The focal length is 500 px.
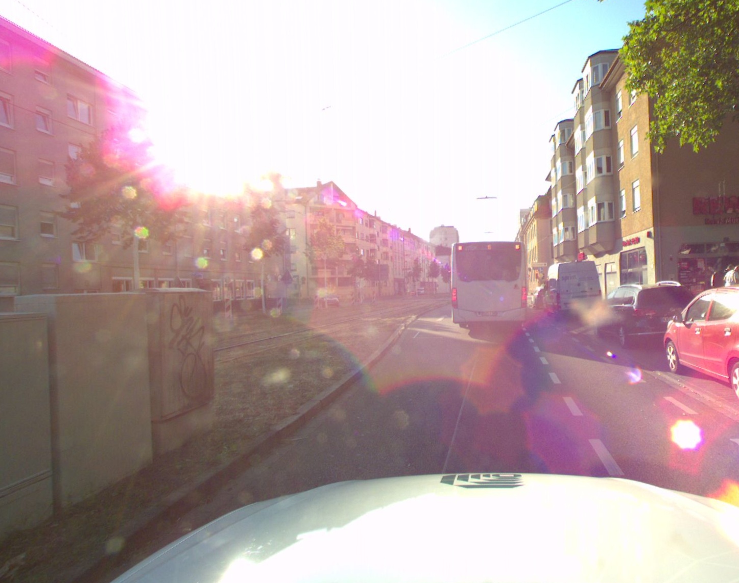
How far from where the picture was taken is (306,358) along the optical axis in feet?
35.4

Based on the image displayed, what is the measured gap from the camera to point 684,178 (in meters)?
20.5

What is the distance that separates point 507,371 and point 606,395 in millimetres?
2615

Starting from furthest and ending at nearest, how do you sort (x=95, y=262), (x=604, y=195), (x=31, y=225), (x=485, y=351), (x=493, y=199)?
(x=493, y=199)
(x=95, y=262)
(x=31, y=225)
(x=604, y=195)
(x=485, y=351)

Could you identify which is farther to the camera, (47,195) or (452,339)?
(47,195)

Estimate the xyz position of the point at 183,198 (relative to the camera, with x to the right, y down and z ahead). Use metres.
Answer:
(-6.94, -3.61, 21.37)

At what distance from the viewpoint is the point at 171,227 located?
71.6 ft

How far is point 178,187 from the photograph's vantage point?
20.7 meters

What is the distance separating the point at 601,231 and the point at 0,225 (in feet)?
102

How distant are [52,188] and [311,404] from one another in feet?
96.6

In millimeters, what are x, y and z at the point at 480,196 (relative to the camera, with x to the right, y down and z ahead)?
(8396, -6931, 35729)

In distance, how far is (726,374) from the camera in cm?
559

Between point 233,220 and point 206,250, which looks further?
point 233,220

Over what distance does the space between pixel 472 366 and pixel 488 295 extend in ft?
21.9

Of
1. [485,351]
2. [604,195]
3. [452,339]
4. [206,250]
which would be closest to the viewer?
[485,351]

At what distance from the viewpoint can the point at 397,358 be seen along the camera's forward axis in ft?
36.4

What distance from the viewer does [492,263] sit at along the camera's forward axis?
51.6 ft

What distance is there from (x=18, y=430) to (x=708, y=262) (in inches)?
970

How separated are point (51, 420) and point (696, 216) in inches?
956

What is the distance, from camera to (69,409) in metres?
3.79

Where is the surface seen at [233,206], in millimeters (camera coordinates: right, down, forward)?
(-11711, -7703, 48783)

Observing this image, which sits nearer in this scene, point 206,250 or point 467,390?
point 467,390

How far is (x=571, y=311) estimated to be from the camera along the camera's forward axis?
64.3 ft
